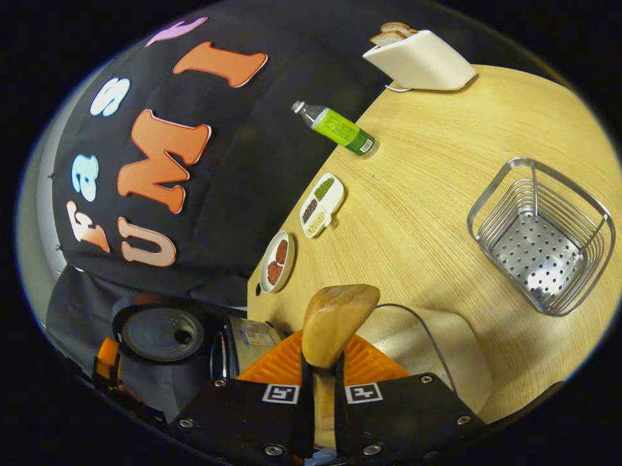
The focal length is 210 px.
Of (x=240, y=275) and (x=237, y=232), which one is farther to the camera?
(x=240, y=275)

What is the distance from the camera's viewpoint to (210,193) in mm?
673

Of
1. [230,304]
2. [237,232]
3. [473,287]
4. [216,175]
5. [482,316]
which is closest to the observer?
[482,316]

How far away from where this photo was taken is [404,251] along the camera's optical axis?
0.278 meters

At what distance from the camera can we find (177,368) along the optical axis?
0.352m

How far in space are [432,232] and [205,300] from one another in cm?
130.1

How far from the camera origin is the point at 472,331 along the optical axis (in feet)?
0.455

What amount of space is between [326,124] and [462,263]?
36.5cm

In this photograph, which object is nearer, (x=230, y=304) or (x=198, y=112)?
(x=198, y=112)

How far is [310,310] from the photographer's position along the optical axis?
92mm

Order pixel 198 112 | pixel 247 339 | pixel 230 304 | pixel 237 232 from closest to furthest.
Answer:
pixel 247 339, pixel 198 112, pixel 237 232, pixel 230 304

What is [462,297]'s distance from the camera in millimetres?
175

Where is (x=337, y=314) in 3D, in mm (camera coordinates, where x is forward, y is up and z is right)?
(86, -42, 12)

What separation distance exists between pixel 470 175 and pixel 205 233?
86.5 cm

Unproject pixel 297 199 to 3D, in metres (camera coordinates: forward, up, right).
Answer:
(0.779, 0.143, -0.053)

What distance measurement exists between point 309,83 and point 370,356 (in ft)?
2.386

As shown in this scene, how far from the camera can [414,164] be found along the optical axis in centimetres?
31.4

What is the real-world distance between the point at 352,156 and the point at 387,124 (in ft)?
0.462

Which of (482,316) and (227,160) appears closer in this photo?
(482,316)

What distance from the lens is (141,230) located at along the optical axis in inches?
26.20

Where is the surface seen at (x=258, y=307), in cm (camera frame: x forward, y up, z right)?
(75.2, -32.8, -21.0)

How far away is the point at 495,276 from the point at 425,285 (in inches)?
3.78

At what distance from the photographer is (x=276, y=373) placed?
7.9cm
